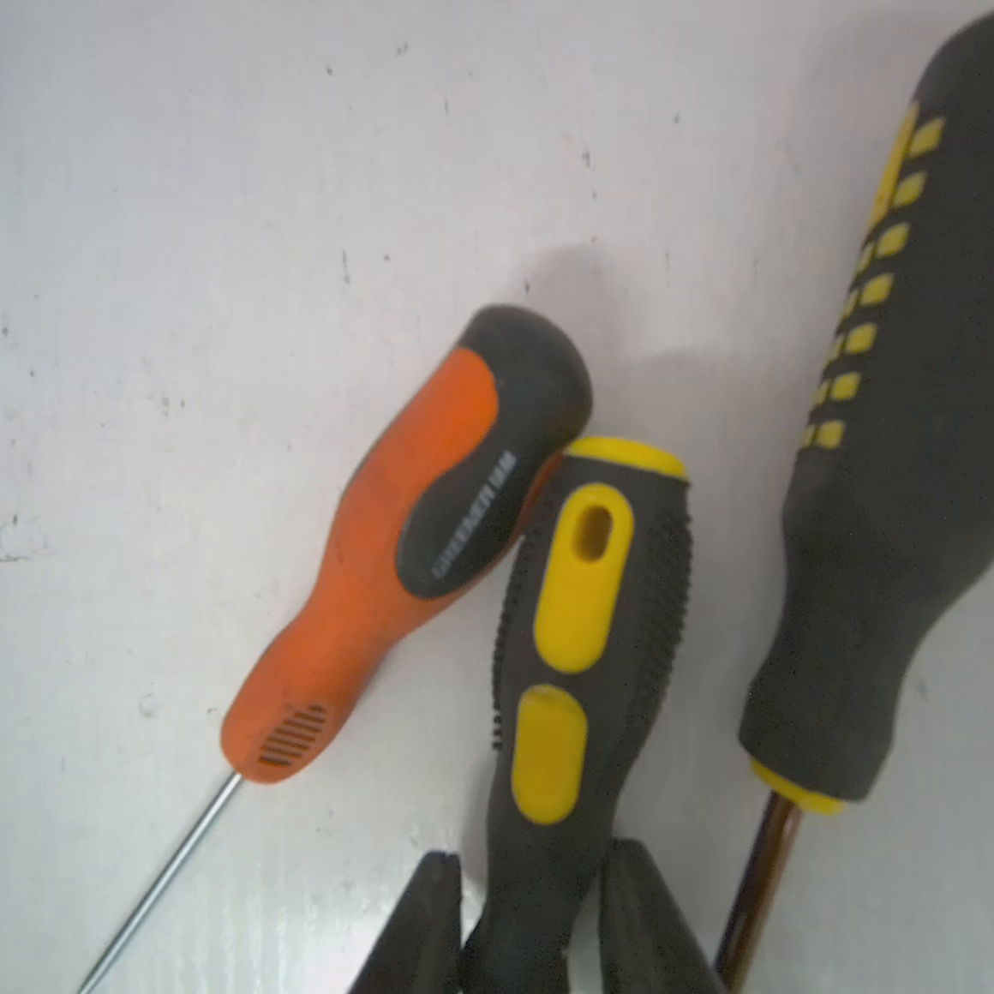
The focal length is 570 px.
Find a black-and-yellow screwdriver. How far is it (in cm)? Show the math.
Pixel: (603, 554)
Endpoints: (496, 718), (637, 752)
Apparent size = sqrt((637 - 496)**2 + (752 - 718)**2) = 145 px
Actual size ~ 1.9 cm
Depth = focal length * actual size / apparent size = 570 * 1.9 / 145 = 7.5 cm
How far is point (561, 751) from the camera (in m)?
0.074
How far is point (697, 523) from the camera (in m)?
0.094
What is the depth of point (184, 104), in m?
0.119
